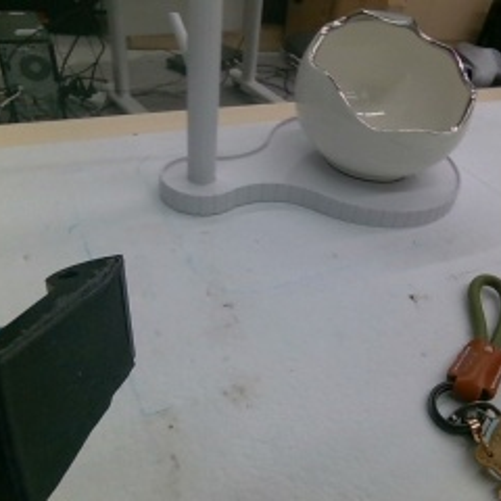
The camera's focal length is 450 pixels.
Query: Depth estimate for the white bowl, please.
Result: 39.5 cm.
Query: the white bowl how wide
Result: 12.6 cm.
